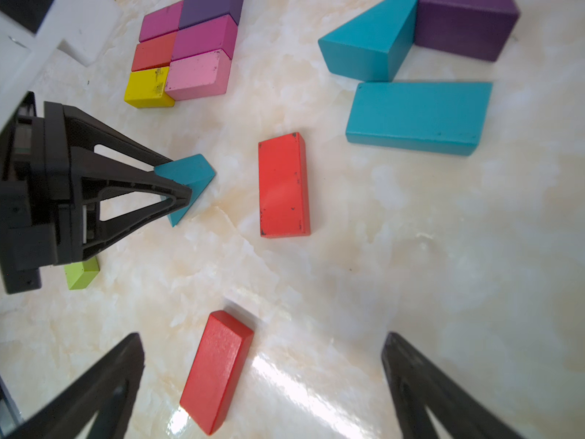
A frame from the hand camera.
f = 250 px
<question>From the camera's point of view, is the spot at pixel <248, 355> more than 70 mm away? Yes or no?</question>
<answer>Yes.</answer>
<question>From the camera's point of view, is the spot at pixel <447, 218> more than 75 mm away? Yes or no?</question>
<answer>Yes.</answer>
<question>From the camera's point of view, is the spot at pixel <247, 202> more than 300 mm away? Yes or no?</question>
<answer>No.</answer>
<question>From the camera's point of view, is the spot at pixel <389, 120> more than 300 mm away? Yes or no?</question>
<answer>No.</answer>
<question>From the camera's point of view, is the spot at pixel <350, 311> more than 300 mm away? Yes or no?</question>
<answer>No.</answer>
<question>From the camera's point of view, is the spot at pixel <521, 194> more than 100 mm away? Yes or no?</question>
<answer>Yes.</answer>
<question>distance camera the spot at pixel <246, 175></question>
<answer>~182 mm.</answer>
